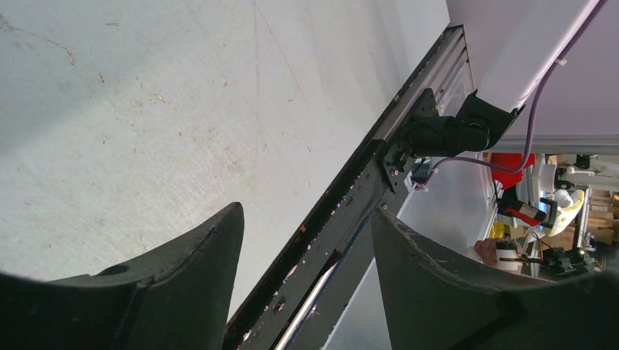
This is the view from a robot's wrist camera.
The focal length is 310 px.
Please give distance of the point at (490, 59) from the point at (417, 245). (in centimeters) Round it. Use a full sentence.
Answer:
As the crow flies, the point at (490, 59) to the point at (417, 245) is 72 cm.
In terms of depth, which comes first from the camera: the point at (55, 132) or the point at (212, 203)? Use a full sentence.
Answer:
Measured from the camera, the closer of the point at (55, 132) and the point at (212, 203) is the point at (55, 132).
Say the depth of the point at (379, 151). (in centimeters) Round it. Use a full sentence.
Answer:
The point at (379, 151) is at a depth of 45 cm.
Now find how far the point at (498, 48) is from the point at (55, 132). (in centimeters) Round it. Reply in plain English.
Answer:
Straight-line distance, the point at (55, 132) to the point at (498, 48): 75 cm.
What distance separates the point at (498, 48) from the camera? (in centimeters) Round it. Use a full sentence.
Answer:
The range from the camera to the point at (498, 48) is 64 cm.
